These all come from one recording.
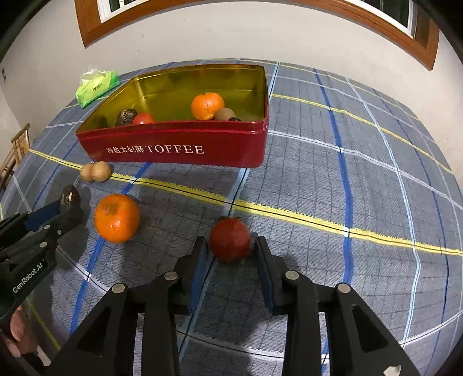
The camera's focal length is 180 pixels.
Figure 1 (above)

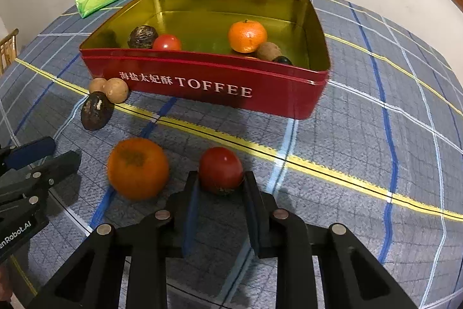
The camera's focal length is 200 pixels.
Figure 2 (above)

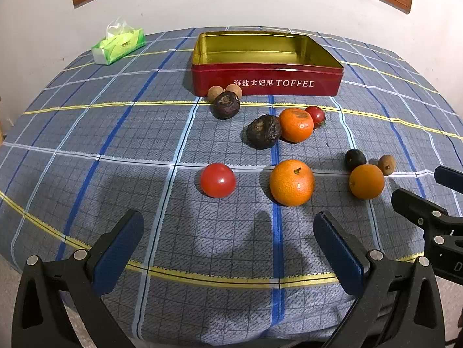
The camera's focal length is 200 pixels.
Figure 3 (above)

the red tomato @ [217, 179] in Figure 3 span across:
31 mm
